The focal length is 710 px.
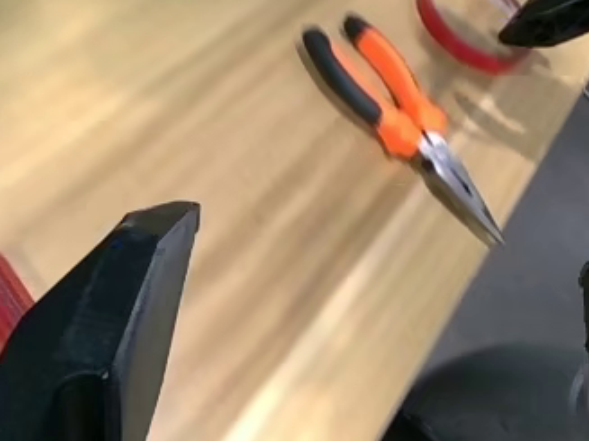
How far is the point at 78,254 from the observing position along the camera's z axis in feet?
1.02

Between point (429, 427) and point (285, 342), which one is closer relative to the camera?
point (285, 342)

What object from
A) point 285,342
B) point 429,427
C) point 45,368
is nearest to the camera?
point 45,368

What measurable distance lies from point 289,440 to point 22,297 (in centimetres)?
12.0

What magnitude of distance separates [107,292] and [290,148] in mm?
292

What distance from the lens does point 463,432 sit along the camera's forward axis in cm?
57.9

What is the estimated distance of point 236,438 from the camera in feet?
0.94

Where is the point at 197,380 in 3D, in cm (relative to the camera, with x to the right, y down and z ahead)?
(-4.0, 6.6, 29.5)

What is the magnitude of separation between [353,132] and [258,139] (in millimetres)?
58

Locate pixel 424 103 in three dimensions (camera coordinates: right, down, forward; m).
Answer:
(0.076, -0.069, 0.418)

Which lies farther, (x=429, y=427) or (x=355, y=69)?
(x=429, y=427)

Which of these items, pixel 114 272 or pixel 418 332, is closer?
pixel 114 272

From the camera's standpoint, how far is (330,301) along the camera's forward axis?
335 millimetres

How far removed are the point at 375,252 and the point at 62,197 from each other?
150 millimetres

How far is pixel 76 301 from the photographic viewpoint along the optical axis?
0.09m

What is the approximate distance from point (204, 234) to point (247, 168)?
0.157ft

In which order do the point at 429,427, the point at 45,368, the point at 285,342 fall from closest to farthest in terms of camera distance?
the point at 45,368, the point at 285,342, the point at 429,427

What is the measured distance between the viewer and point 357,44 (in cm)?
43.5

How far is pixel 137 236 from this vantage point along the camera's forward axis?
0.10 metres

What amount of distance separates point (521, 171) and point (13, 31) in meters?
0.29

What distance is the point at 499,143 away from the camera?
0.44 m

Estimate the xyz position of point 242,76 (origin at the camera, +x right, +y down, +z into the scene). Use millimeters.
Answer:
(-29, -80, 399)

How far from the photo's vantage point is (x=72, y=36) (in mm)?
377
